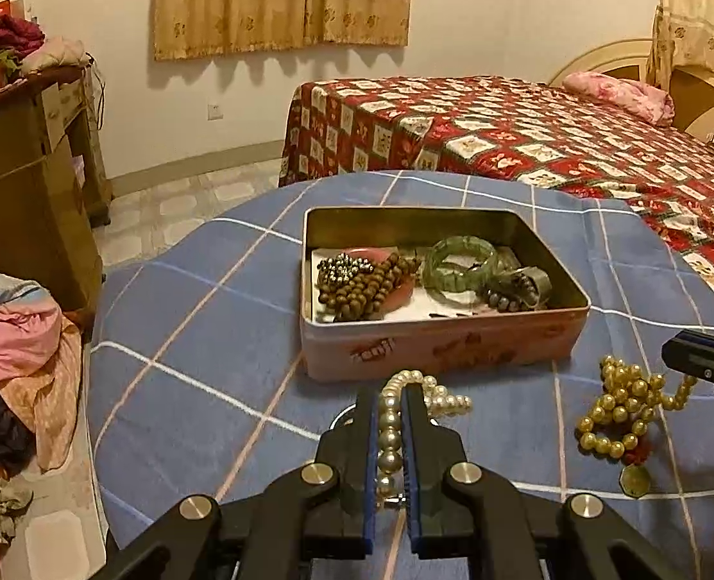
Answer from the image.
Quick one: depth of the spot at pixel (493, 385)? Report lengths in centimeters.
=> 25 centimeters
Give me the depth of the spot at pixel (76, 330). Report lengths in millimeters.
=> 915 millimeters
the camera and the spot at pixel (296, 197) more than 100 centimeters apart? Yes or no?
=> no
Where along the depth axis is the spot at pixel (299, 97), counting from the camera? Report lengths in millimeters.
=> 1320 millimeters
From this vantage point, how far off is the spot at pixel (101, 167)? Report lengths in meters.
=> 1.64 meters
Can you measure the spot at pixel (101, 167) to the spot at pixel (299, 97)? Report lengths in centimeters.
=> 114 centimeters
